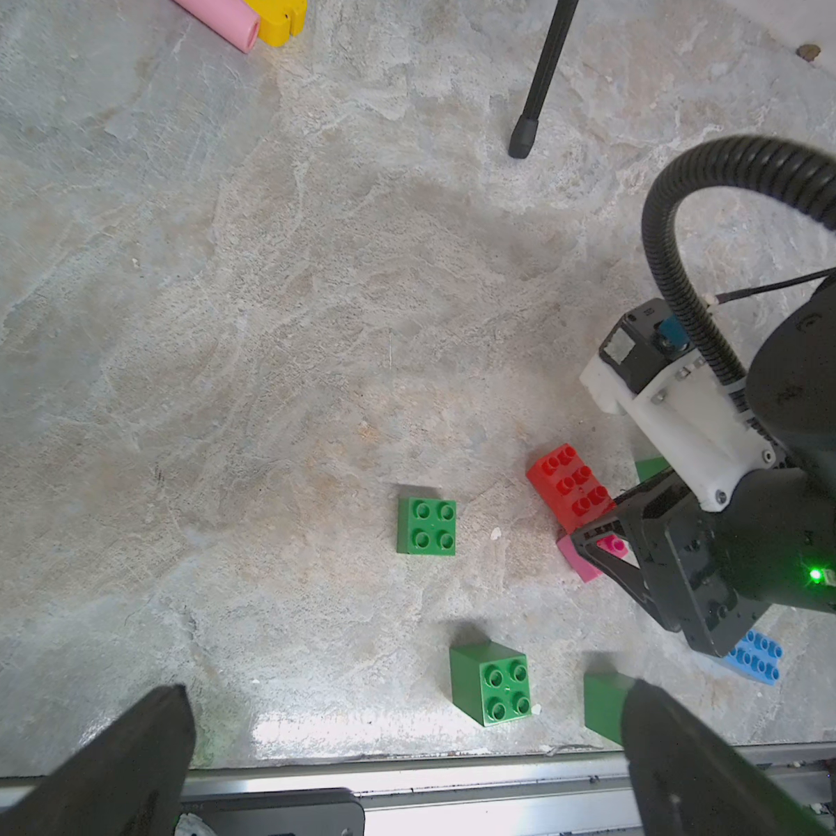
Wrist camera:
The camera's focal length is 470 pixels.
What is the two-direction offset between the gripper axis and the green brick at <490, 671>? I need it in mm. 48 millimetres right / 143 millimetres down.
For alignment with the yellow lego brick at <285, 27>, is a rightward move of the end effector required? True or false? False.
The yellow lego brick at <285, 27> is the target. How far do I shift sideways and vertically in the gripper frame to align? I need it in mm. 78 millimetres left / 175 millimetres up.
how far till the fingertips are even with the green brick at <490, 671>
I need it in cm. 11.9 centimetres.
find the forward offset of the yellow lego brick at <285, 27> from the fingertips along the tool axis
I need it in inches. 12.6 inches.
